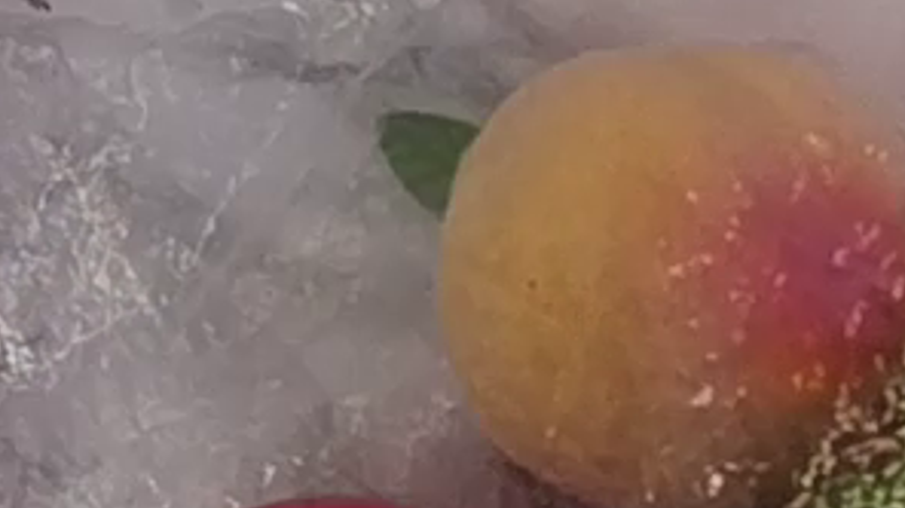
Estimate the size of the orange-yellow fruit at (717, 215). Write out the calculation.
True size ≈ 7.0 cm
Edge pixels: (517, 457), (830, 81)
Apparent size = √((830 - 517)² + (457 - 81)²) = 489 px
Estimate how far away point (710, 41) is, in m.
0.215
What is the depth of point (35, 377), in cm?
22.0
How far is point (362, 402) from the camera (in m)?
0.207
